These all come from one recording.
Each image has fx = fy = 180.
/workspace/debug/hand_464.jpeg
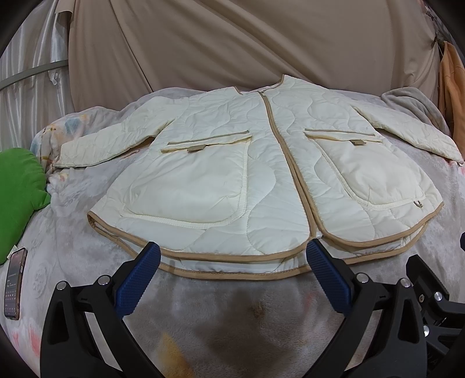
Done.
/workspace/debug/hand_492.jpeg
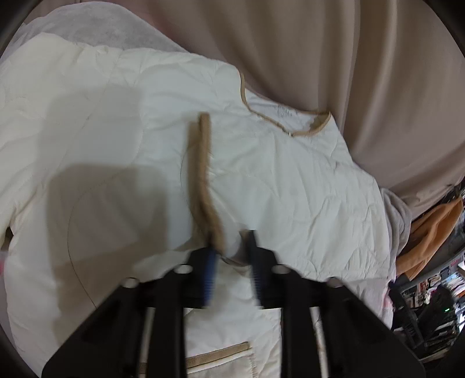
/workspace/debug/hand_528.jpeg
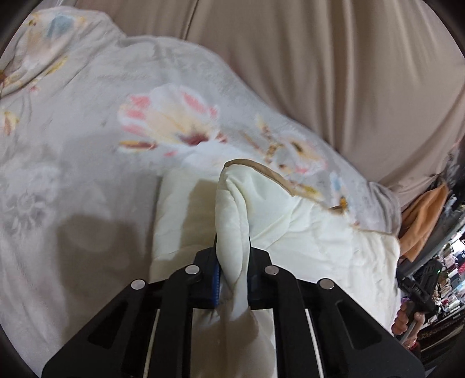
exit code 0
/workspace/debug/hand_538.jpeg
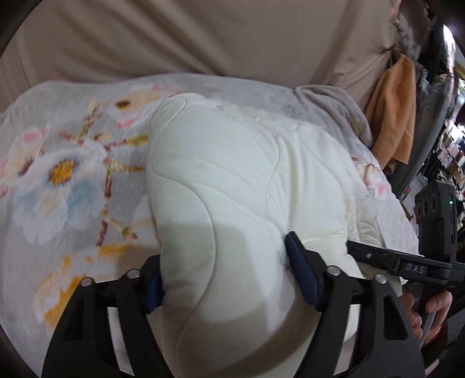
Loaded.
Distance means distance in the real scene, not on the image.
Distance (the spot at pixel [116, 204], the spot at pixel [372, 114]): 895 mm
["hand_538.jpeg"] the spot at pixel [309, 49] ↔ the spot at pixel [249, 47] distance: 215 mm
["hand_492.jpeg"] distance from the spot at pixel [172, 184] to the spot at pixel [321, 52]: 261 mm
